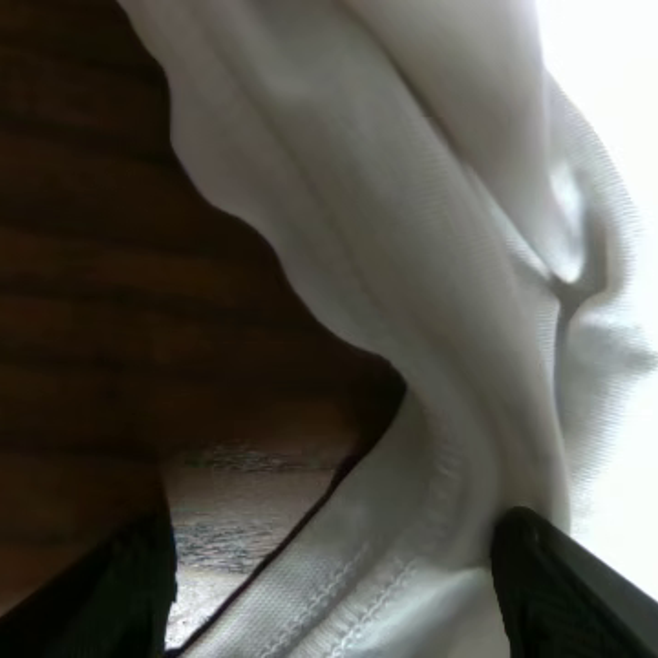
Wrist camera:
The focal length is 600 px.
- Is 4 centimetres more than the distance from the fingertips to the white fabric seen at (547, 264)?
Options: Yes | No
- No
